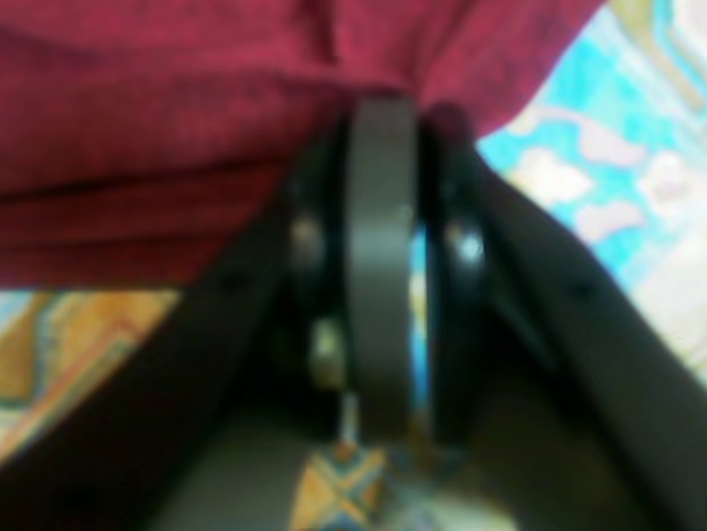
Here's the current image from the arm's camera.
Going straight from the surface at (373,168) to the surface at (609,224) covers 7.7 cm.
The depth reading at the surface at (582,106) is 15.7 cm.
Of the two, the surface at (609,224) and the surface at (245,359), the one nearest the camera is the surface at (245,359).
